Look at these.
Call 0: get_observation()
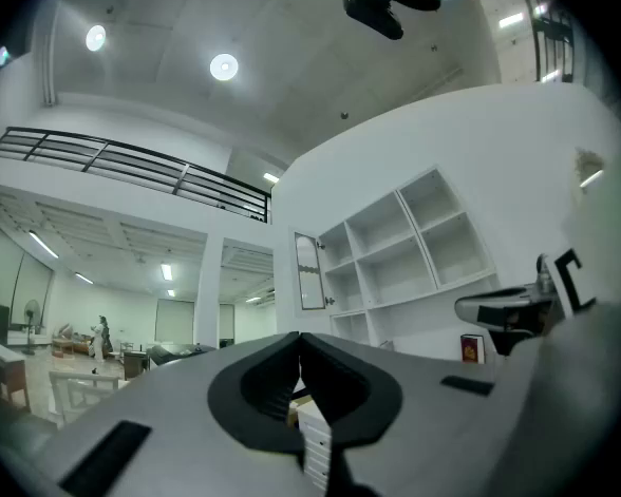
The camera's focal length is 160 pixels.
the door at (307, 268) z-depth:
1.1 m
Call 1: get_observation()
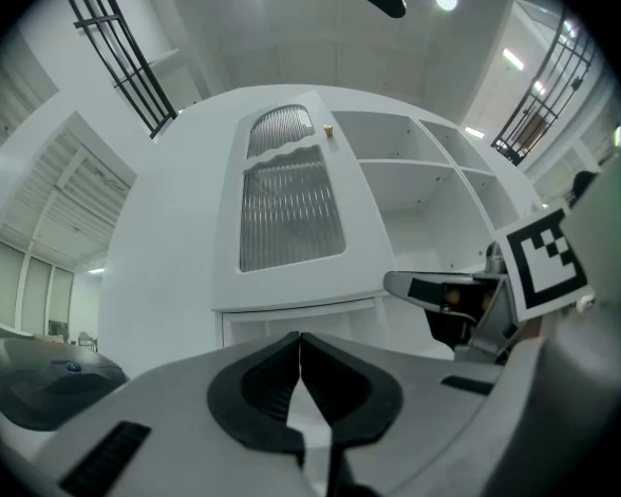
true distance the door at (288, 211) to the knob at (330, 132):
0.2 m
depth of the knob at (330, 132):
0.3 m
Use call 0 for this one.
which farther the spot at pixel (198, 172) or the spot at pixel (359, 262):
The spot at pixel (198, 172)
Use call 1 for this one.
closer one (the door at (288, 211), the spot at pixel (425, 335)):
The door at (288, 211)
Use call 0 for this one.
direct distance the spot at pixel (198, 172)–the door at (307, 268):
2.7 m
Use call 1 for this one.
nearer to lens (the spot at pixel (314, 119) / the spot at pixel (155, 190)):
The spot at pixel (314, 119)
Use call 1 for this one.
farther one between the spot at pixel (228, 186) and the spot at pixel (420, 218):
The spot at pixel (420, 218)
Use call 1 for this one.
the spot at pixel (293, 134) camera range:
0.4 m
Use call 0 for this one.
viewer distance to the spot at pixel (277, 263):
2.3 m
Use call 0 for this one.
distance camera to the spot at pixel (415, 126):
1.1 m
